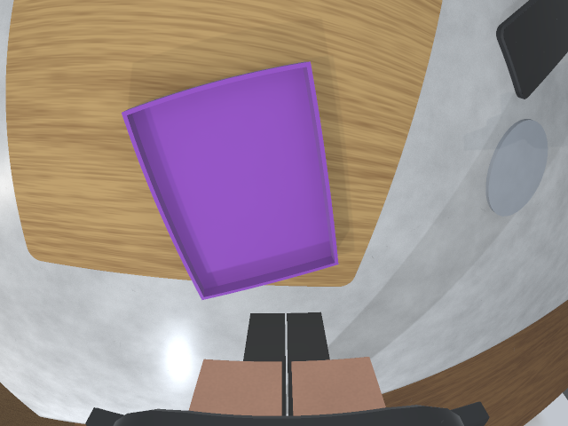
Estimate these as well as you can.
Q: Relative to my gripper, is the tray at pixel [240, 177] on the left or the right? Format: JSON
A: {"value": "left"}
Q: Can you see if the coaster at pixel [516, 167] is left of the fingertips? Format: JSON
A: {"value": false}
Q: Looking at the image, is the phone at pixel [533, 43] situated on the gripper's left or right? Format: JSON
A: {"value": "right"}
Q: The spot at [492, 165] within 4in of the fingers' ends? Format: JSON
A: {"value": false}
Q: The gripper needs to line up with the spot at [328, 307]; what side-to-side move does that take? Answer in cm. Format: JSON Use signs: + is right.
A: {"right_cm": 4.1}
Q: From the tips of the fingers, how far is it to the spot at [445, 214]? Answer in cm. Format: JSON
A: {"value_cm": 20.0}
